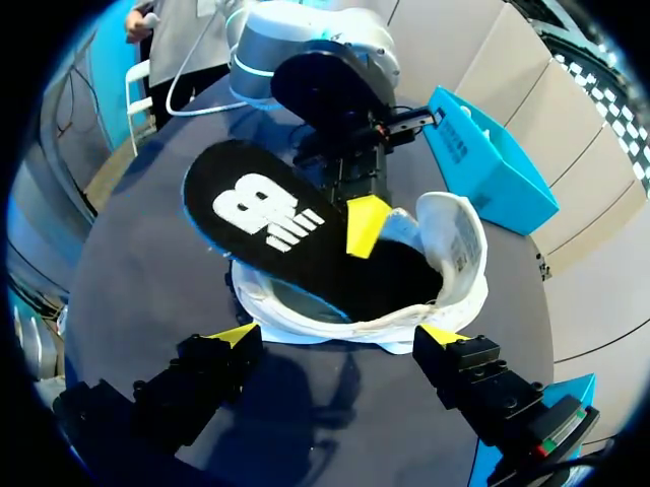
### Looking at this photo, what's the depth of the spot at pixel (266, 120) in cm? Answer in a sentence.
The spot at pixel (266, 120) has a depth from the camera of 35.9 centimeters.

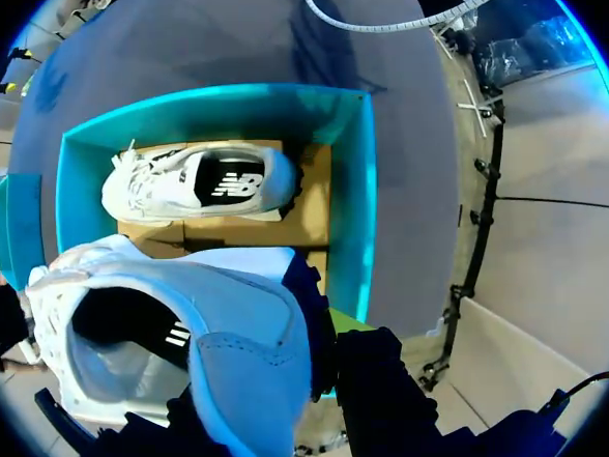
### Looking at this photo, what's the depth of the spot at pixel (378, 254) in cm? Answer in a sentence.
The spot at pixel (378, 254) has a depth from the camera of 31.7 centimeters.

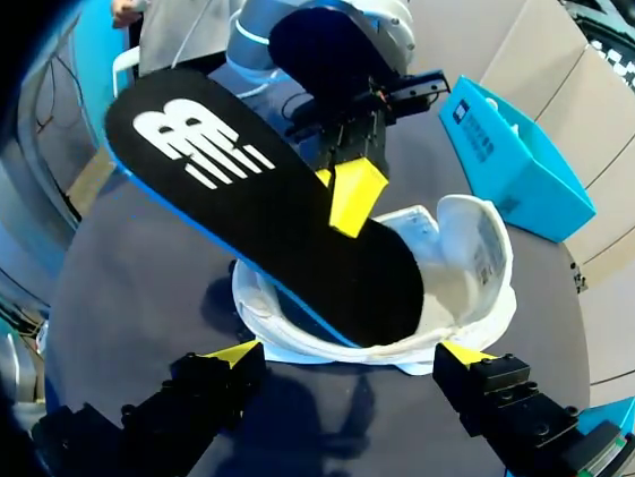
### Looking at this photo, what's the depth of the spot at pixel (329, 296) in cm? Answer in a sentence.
The spot at pixel (329, 296) has a depth from the camera of 11.3 centimeters.

